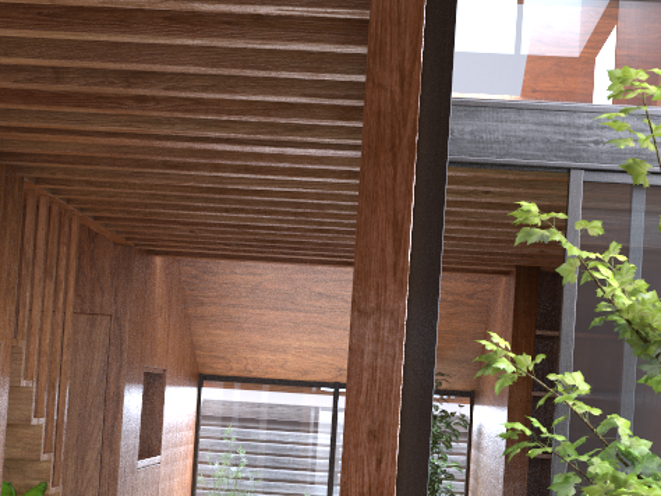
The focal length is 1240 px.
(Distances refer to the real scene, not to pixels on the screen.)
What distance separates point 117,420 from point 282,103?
13.7 feet

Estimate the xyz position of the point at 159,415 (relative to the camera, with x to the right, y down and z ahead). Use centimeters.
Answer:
(-126, 124, 906)

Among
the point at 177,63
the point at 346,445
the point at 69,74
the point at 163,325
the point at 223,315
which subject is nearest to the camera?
the point at 346,445

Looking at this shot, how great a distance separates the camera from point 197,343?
10292mm

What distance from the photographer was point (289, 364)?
1044 centimetres

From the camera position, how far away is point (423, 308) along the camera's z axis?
89.8 inches

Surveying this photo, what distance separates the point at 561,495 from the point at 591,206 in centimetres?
139

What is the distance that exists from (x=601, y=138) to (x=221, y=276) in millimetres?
5495

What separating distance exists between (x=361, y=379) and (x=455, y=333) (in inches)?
305

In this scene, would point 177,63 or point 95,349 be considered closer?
point 177,63

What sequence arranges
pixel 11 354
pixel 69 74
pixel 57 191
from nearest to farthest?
pixel 69 74
pixel 11 354
pixel 57 191

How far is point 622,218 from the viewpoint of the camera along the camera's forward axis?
4.35 meters

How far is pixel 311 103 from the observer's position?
3.95m

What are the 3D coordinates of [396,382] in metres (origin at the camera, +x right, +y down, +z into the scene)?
(0.12, 0.24, 2.21)

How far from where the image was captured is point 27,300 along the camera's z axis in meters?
5.66

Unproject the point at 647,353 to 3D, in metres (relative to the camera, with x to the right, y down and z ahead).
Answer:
(0.84, 0.28, 3.27)

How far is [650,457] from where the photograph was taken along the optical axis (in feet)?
11.1

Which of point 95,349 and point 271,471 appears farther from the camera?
point 271,471

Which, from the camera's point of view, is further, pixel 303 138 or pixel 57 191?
pixel 57 191

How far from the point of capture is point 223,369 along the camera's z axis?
10.6 meters

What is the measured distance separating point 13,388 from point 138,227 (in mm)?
1541

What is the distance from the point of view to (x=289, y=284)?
9537mm

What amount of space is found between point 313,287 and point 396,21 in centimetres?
729
